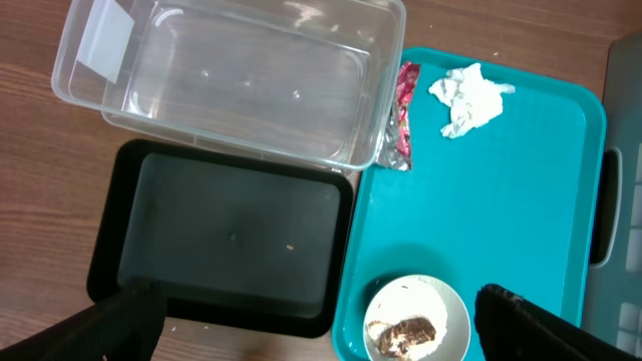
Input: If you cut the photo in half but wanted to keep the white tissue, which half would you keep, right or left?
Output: Right.
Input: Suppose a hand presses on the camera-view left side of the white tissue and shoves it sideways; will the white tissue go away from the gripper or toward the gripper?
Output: Away from the gripper.
